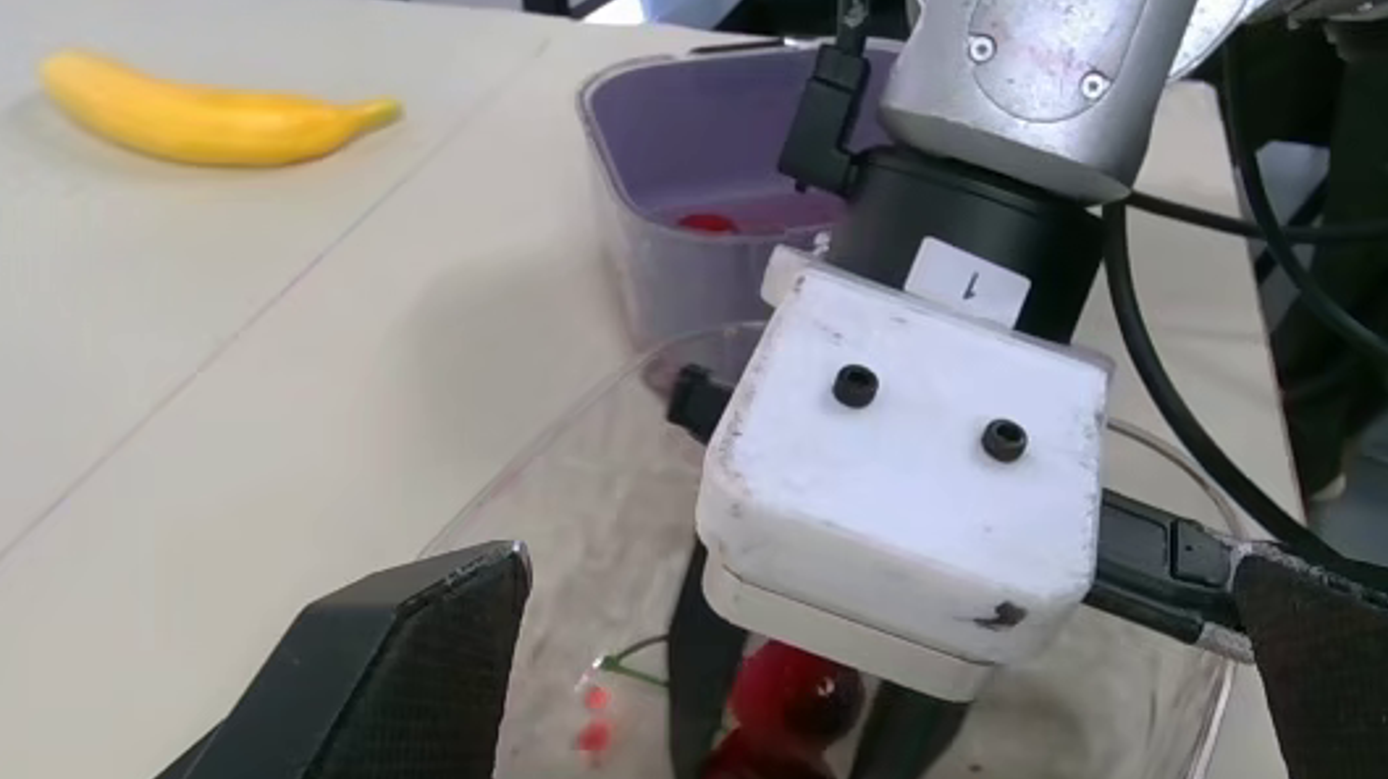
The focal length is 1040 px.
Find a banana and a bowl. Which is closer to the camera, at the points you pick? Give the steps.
Banana: at (192, 124), depth ~ 47.8 cm
Bowl: at (1095, 727), depth ~ 27.0 cm
Depths: 27.0 < 47.8
Closer: bowl
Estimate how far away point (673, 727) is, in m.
0.24
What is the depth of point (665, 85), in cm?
41.4
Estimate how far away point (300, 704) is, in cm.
6.6
